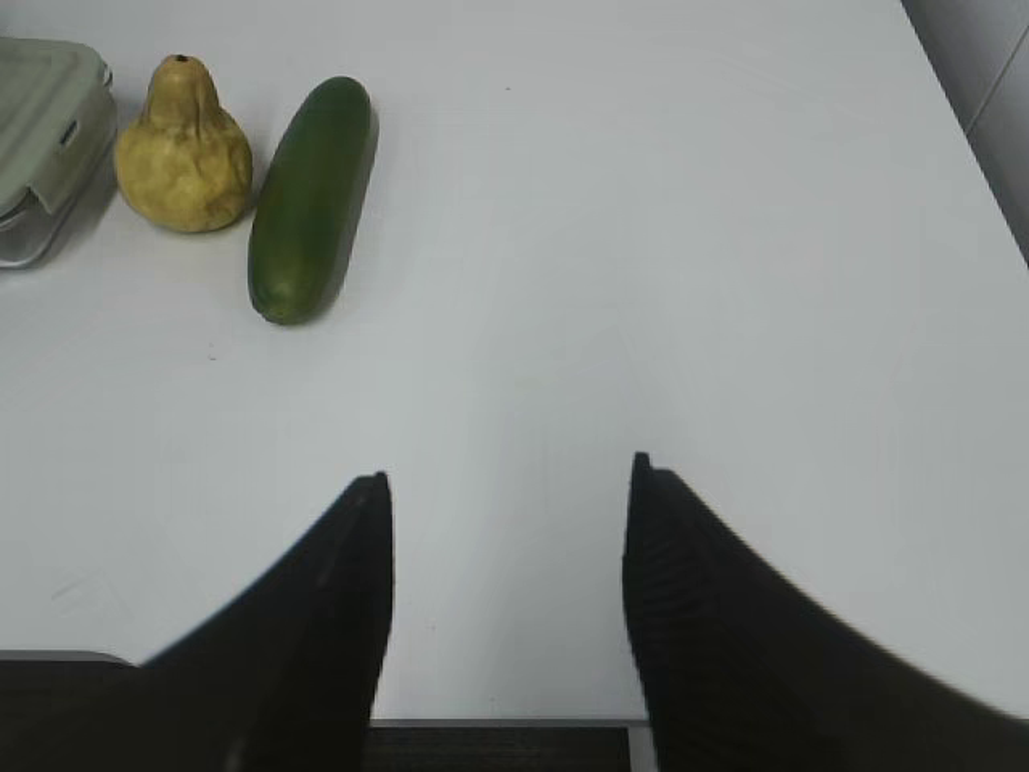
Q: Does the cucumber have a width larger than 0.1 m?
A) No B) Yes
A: A
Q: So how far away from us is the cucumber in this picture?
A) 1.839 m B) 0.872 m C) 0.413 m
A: C
